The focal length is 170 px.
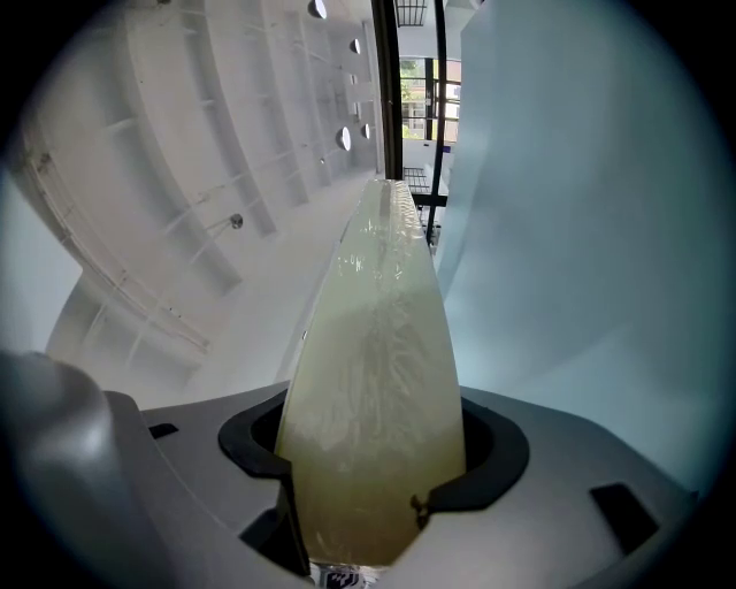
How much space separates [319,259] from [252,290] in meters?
1.214

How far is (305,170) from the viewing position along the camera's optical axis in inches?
146.40

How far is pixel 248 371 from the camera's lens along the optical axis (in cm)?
175.6

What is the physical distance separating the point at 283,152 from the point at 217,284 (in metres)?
3.101

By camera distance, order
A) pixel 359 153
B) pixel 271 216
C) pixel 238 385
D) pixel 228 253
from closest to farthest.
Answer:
pixel 238 385, pixel 228 253, pixel 271 216, pixel 359 153

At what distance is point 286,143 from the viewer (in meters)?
2.926

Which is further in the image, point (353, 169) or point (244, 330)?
point (353, 169)

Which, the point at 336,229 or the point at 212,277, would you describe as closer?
the point at 212,277

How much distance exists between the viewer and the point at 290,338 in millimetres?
2024

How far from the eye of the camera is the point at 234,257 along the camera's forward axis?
7.925 feet

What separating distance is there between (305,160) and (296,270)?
124.82 inches

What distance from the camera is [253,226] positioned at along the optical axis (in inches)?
111.09

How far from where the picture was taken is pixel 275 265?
2806mm

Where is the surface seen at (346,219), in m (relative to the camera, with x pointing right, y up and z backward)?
(-0.513, 1.723, -3.726)

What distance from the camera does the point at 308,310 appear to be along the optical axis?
2.291 meters

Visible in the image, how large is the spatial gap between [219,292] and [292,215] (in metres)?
2.446

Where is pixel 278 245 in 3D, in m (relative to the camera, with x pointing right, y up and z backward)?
(-1.776, 0.975, -3.117)

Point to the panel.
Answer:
[374, 379]
